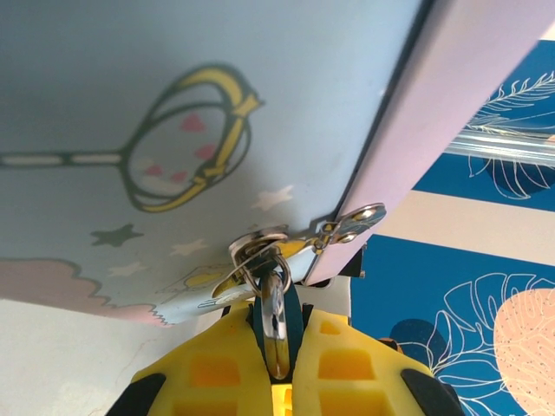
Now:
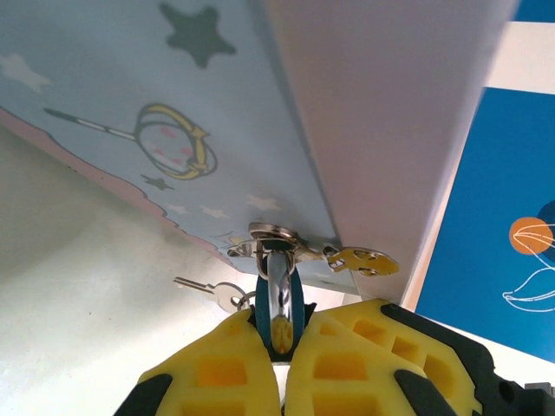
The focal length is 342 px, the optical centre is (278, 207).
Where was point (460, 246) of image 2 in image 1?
hidden
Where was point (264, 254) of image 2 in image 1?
moved
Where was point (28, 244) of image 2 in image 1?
out of view
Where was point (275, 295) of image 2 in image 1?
moved
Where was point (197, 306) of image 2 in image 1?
out of view
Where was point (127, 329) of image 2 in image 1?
out of view
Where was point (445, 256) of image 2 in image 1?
hidden
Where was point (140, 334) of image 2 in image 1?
out of view
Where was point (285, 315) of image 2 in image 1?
moved
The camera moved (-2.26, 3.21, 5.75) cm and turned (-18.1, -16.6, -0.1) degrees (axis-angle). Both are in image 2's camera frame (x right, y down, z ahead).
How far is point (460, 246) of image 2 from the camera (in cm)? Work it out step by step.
Match in image 1: hidden, so can't triangulate
Depth ≈ 59.8 cm
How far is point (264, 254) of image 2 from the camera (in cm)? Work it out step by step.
Match in image 1: it moved, so can't triangulate
Depth ≈ 7.7 cm
